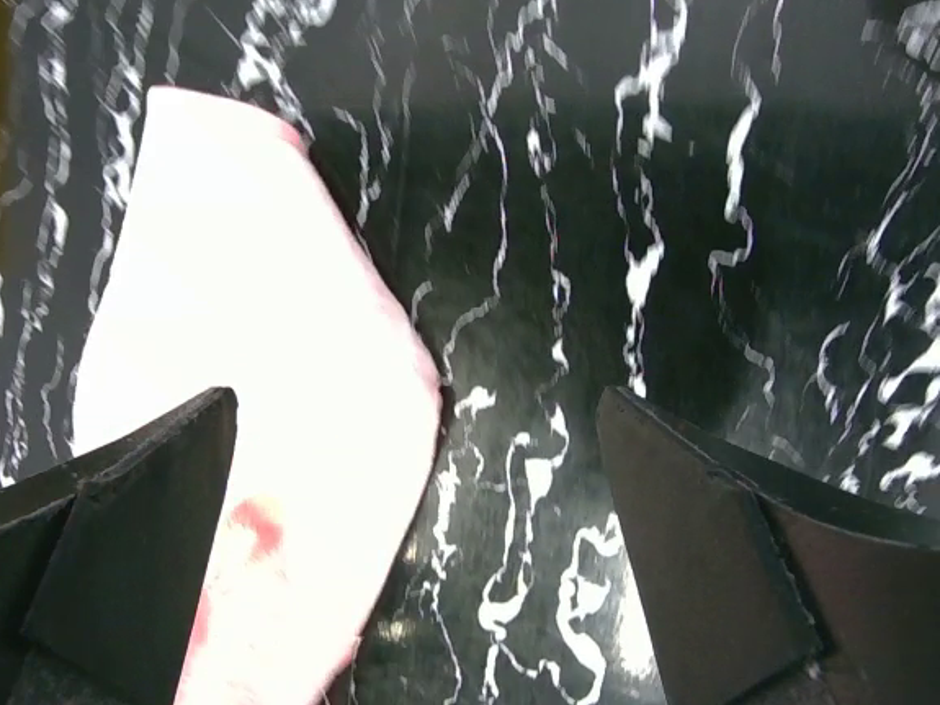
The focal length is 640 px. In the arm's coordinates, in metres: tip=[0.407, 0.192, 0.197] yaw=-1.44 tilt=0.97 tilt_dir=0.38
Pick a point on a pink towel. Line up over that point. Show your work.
Pink towel: at (244, 288)
Spot straight below the gripper: (547, 379)
Gap right in the picture ≈ -0.168 m
Gap up in the picture ≈ 0.051 m
Picture right, in the arm's axes = (cos(yaw), sin(yaw)) = (cos(-1.44), sin(-1.44)) = (0.130, -0.991)
Picture up, in the arm's axes = (-sin(yaw), cos(yaw)) = (0.991, 0.130)
Move = gap right × picture right + gap up × picture up = -0.168 × (0.130, -0.991) + 0.051 × (0.991, 0.130) = (0.029, 0.173) m
New position = tip + move = (0.407, 0.192) + (0.029, 0.173) = (0.436, 0.365) m
Distance to move = √(0.029² + 0.173²) = 0.175 m
Lined up before the move (within 0.02 m)? 0.175 ≥ 0.02, so no
